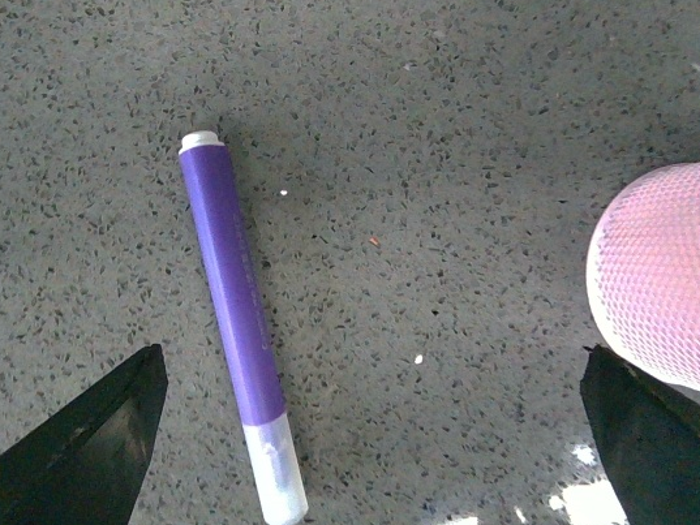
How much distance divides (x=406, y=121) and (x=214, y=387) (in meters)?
0.115

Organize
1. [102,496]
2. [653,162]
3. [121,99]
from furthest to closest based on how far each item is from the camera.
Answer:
[653,162] > [121,99] > [102,496]

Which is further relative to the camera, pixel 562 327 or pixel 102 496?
pixel 562 327

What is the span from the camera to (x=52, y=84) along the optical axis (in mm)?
172

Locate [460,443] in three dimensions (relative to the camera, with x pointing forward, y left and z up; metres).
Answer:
(0.187, -0.039, -0.064)

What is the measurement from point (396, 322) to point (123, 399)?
0.386ft

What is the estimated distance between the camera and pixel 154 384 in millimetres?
94

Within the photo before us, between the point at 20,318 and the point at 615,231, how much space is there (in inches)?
8.17

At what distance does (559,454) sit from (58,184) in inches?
7.89

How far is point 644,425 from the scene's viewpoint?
3.37 inches

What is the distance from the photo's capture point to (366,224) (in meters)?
0.184

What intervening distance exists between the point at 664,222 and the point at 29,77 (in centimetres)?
21.4

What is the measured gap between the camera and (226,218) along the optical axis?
167 millimetres

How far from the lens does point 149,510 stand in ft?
0.574

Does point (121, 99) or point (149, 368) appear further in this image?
point (121, 99)

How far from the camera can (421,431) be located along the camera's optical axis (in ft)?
0.610

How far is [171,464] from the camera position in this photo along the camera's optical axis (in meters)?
0.176

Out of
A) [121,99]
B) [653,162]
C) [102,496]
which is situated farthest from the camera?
[653,162]

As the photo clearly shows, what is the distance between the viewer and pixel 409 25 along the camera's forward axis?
186mm

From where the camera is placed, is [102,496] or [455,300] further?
[455,300]

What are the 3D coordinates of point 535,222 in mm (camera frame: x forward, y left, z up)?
(191, -66, 15)

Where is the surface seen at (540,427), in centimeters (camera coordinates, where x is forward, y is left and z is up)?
(19.0, -6.8, -5.9)

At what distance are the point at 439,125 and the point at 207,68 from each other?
0.084 m
